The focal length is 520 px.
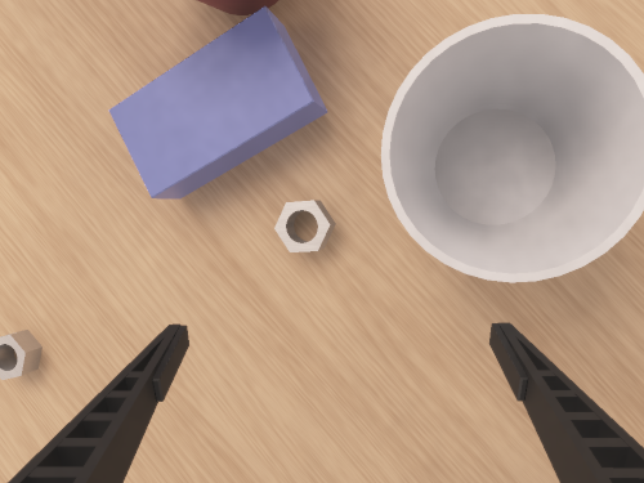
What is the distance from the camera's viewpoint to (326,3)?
264 millimetres

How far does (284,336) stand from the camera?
28.2 cm

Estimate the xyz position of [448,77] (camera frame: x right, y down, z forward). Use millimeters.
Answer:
(48, -62, 194)

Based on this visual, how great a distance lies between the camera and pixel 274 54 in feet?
0.793

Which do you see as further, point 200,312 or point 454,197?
point 200,312

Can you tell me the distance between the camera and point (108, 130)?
0.983 ft

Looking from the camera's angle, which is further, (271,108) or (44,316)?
(44,316)

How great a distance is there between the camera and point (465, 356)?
10.22 inches

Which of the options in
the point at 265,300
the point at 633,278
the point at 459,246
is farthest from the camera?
the point at 265,300

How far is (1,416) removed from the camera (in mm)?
333

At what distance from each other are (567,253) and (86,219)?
0.260m

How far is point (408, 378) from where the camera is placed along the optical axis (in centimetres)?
26.7

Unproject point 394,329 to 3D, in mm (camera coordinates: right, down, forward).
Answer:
(38, 45, 267)

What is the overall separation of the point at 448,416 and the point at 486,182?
0.394 ft

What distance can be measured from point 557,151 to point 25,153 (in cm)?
30.0

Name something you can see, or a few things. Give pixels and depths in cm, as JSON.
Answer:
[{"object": "nut", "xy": [289, 229], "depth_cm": 26.8}, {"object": "block", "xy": [218, 107], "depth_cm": 25.1}, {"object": "cup", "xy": [520, 148], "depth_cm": 24.3}]

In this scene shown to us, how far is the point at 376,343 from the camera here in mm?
270

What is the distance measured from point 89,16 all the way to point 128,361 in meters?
0.202
